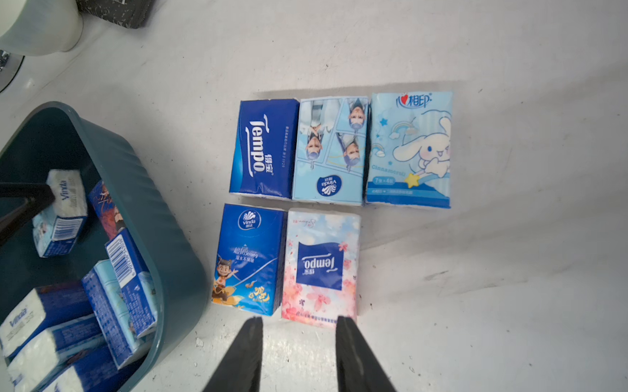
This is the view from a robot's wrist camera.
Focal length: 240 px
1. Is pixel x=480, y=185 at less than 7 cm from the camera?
No
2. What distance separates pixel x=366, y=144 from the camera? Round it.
18 cm
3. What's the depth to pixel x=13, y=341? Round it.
17 cm
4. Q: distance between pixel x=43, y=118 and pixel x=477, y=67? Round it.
37 cm
